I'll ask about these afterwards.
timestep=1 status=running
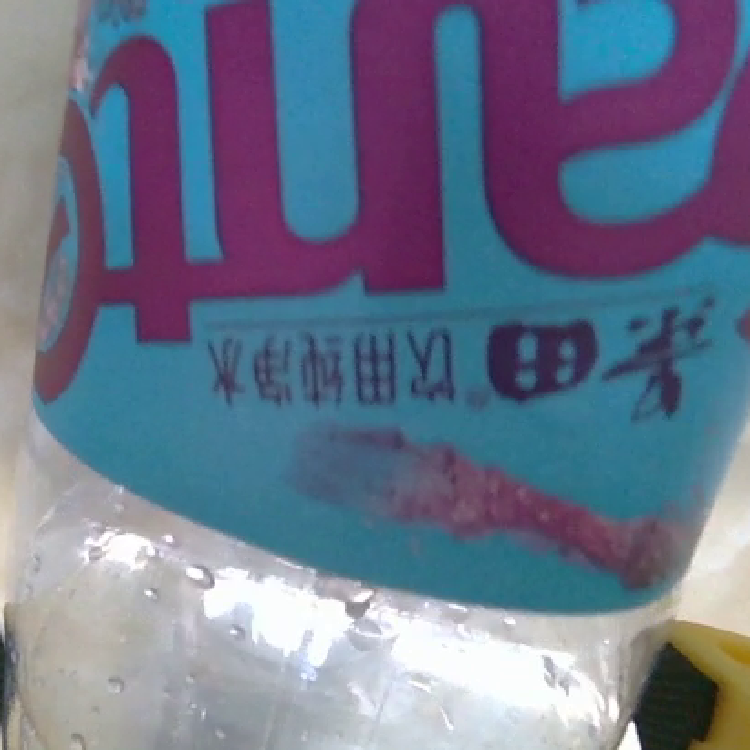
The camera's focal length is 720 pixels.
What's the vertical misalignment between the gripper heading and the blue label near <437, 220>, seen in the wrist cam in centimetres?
Looks like 5.4 cm up.

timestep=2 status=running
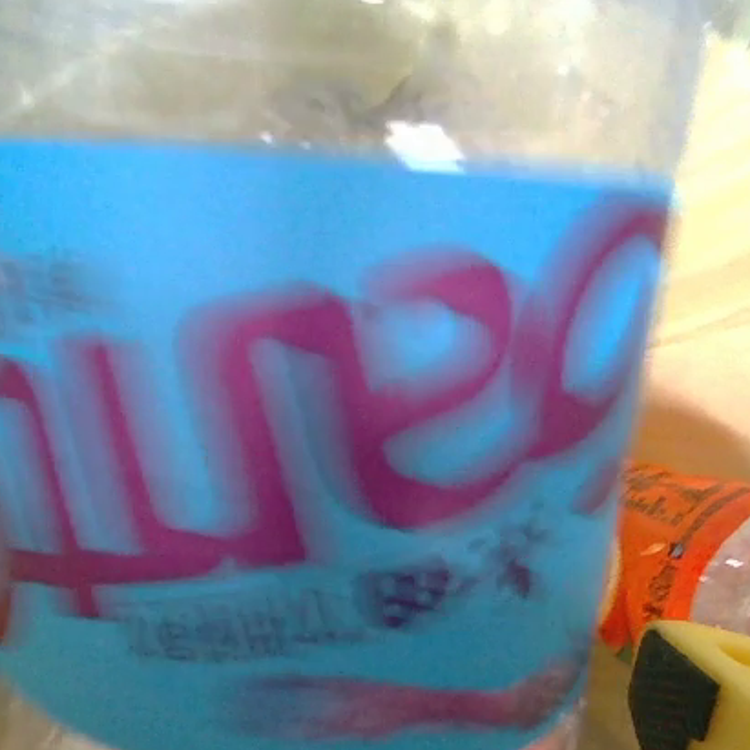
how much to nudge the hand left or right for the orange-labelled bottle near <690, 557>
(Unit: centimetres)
I'd say 10.2 cm to the right.

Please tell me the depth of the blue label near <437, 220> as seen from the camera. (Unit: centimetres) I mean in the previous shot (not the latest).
Around 7.9 cm.

